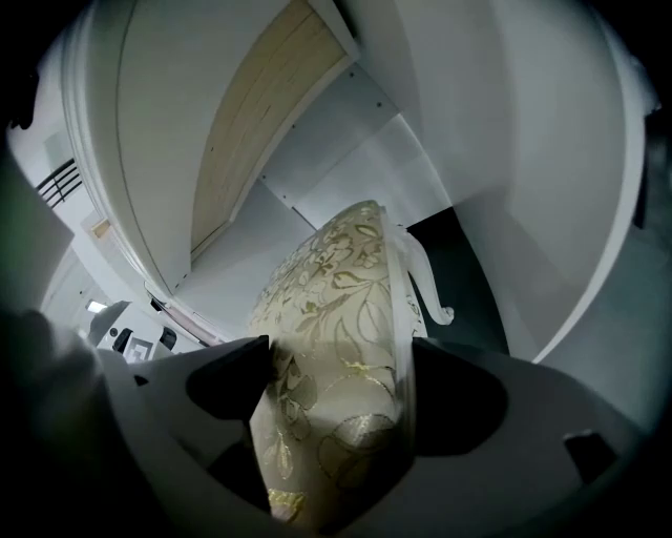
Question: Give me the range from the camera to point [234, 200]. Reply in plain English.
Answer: The distance from the camera to point [234, 200] is 36.3 centimetres.

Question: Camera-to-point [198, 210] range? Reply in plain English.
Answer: The camera sees point [198, 210] at a depth of 23.5 centimetres.

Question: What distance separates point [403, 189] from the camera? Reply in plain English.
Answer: Point [403, 189] lies at roughly 56.7 centimetres from the camera.

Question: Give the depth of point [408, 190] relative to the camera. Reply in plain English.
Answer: The depth of point [408, 190] is 56.5 centimetres.

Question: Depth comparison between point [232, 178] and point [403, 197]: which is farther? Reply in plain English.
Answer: Between point [232, 178] and point [403, 197], the object deeper in the scene is point [403, 197].

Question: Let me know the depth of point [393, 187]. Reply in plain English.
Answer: Point [393, 187] lies at roughly 57.1 centimetres from the camera.

